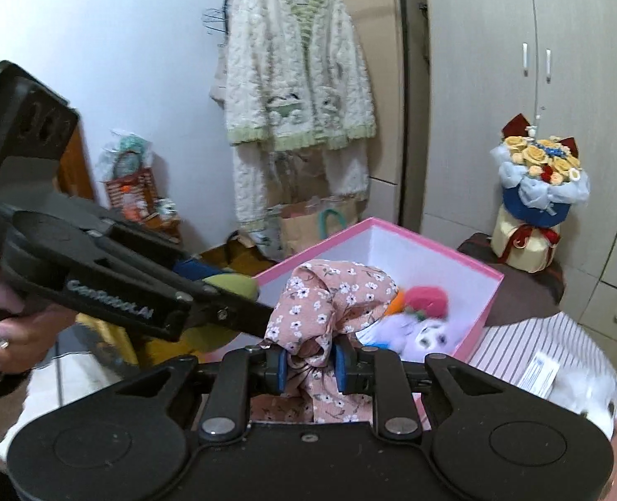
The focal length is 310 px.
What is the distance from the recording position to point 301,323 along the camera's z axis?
111 mm

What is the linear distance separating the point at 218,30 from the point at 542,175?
1.315 m

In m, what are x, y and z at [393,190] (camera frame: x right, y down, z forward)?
(0.358, -0.258, 1.262)

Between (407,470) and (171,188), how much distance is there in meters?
1.587

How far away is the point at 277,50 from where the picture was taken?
33.25 inches

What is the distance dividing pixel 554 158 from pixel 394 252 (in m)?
0.501

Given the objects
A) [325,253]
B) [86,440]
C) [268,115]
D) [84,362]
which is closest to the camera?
[86,440]

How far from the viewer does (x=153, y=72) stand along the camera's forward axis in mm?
1115

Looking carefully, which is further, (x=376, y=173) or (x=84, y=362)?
(x=376, y=173)

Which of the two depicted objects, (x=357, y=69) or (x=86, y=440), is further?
(x=357, y=69)

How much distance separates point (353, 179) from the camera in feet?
4.224

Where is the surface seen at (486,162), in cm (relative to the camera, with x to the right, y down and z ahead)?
(56.1, -28.4, 83.5)

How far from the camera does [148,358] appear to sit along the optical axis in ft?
3.798

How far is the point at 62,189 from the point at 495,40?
1.720m

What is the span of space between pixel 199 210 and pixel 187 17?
1.021 metres

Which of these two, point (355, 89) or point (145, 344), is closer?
point (355, 89)

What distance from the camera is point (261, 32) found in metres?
0.786

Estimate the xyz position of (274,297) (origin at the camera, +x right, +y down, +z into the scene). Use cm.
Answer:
(-4.0, 5.5, 35.4)

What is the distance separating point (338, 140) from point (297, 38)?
41.3 centimetres

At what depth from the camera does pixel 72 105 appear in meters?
0.952

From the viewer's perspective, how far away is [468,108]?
801 mm

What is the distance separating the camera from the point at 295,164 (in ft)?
5.055

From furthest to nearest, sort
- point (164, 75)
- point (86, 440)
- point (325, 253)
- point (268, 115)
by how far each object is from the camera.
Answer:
point (164, 75), point (268, 115), point (325, 253), point (86, 440)
